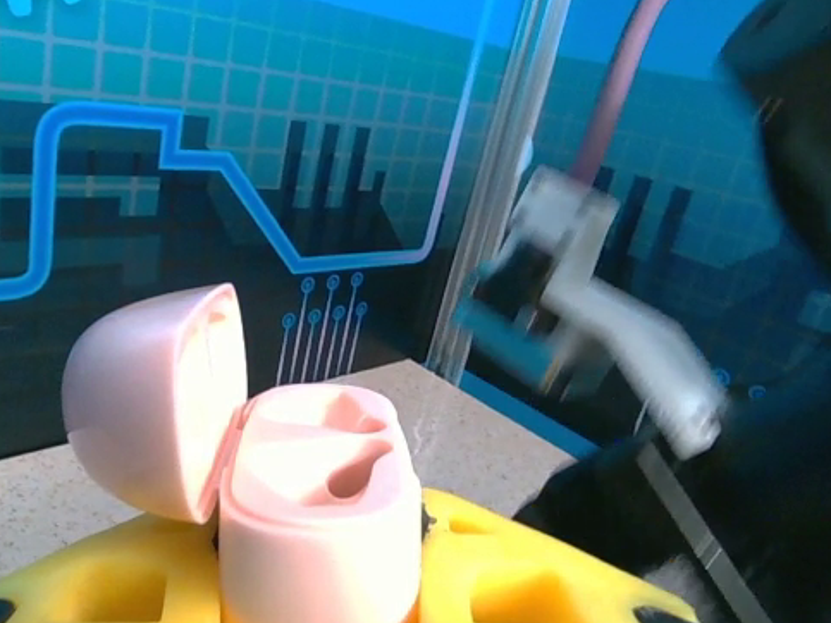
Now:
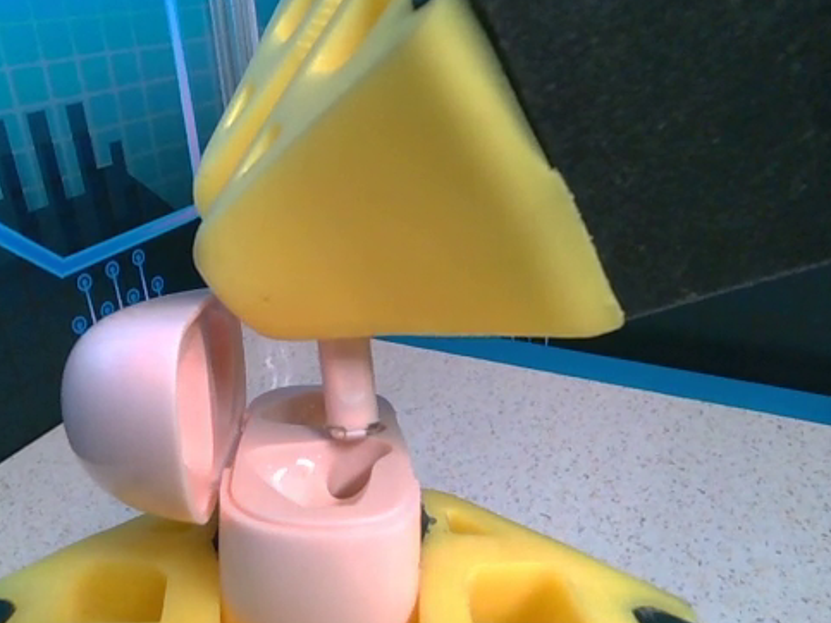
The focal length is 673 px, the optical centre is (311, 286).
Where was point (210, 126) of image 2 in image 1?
[463, 185]
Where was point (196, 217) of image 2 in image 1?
[417, 262]
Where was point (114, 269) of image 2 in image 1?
[334, 282]
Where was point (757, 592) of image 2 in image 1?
out of view
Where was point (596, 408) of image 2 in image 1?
hidden
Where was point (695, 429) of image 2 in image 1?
out of view
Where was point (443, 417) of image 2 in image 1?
hidden
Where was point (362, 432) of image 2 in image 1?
moved
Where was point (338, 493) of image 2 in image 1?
moved
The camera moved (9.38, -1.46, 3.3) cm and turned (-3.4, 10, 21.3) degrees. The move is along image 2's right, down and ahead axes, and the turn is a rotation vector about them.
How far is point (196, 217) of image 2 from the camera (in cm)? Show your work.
Same point in image 1: (417, 262)
Lens distortion: small
Without the rotation = (417, 262) rotated by (3.4, -10, -21.3) degrees = (278, 208)
Shift in x = 278 - 196 = 82 px
Pixels from centre = 278 - 311 = -33 px
Depth = (focal length × move right - pixels from centre × move ahead) / shift = (673 × 9.38 - (-33) × 3.3) / 82 = (6312.74 - (-108.9)) / 82 = 6421.64 / 82 = 78.3 cm
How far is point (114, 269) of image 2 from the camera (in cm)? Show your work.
Same point in image 1: (334, 282)
Lens distortion: small
Without the rotation = (334, 282) rotated by (3.4, -10, -21.3) degrees = (208, 256)
Shift in x = 208 - 114 = 94 px
Pixels from centre = 208 - 311 = -103 px
Depth = (focal length × move right - pixels from centre × move ahead) / shift = (673 × 9.38 - (-103) × 3.3) / 94 = (6312.74 - (-339.9)) / 94 = 6652.64 / 94 = 70.8 cm
